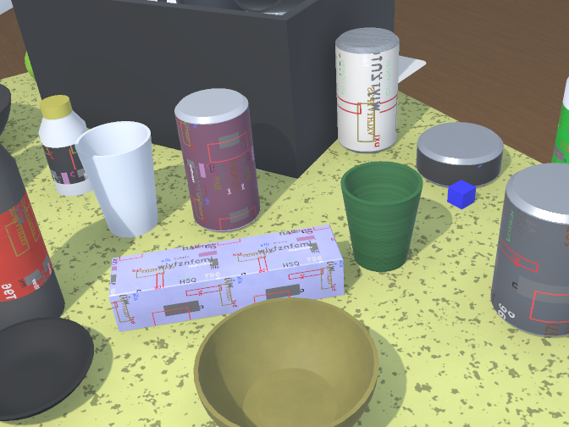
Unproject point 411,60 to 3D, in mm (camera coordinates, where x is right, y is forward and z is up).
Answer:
(179, 936, 217)

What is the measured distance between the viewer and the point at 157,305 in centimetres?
51.7

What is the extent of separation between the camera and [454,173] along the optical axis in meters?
0.647

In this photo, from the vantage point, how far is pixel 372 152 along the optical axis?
73.0 centimetres

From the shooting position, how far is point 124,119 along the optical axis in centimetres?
78.9

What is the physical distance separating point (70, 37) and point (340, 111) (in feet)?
1.069

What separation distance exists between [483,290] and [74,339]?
0.326 meters

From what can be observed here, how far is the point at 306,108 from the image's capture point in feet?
2.218

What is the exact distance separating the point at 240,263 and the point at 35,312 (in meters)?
0.167

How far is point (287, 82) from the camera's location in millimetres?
638

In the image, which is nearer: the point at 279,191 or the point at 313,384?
the point at 313,384

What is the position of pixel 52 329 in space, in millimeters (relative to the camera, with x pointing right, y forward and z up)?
(-182, 514, -91)

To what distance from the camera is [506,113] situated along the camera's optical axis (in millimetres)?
2415

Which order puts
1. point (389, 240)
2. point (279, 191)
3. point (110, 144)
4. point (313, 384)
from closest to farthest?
1. point (313, 384)
2. point (389, 240)
3. point (110, 144)
4. point (279, 191)

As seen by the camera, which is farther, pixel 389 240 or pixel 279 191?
pixel 279 191

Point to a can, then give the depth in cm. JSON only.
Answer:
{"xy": [367, 89], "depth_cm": 68.3}

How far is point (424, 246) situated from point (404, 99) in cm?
30.3

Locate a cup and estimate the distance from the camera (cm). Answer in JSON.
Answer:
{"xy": [121, 175], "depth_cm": 58.5}

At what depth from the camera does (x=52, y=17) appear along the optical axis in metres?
0.758

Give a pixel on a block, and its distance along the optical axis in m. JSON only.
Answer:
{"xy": [461, 194], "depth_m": 0.622}

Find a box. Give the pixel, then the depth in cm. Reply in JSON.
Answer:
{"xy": [223, 276], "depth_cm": 51.4}
